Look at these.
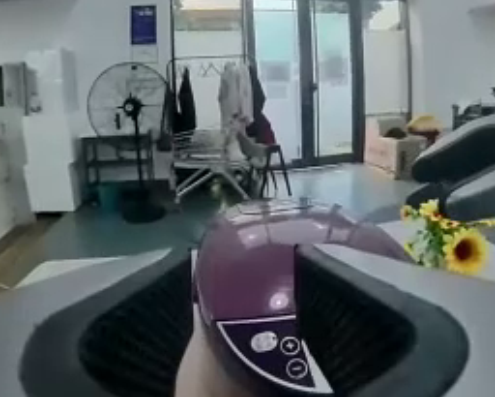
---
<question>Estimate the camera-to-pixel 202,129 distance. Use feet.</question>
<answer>11.1 feet</answer>
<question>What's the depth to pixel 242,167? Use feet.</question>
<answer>10.6 feet</answer>
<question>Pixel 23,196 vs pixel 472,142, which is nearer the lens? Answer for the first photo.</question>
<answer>pixel 472,142</answer>
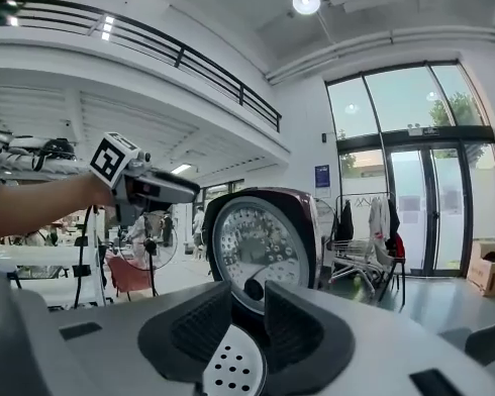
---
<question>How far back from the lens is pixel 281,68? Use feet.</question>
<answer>10.5 feet</answer>
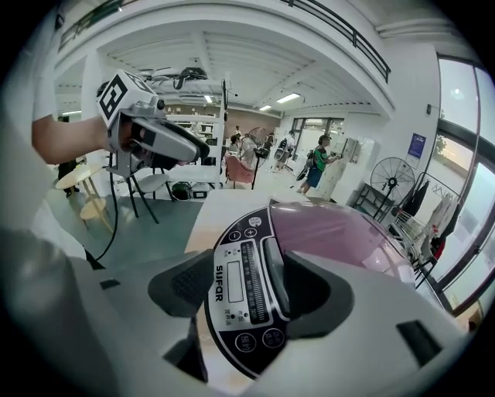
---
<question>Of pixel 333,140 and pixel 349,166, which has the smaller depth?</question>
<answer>pixel 349,166</answer>
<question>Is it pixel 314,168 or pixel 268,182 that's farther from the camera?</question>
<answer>pixel 268,182</answer>
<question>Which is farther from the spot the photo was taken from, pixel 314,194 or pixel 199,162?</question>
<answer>pixel 314,194</answer>
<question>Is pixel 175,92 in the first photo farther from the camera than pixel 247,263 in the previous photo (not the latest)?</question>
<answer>yep</answer>
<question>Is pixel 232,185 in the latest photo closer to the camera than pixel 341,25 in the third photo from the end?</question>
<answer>yep</answer>
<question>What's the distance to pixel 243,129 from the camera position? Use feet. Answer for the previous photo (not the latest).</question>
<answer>7.8 feet</answer>
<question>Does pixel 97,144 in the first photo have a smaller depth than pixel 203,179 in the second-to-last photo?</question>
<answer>yep</answer>
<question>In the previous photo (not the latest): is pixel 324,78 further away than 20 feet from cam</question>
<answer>nope</answer>
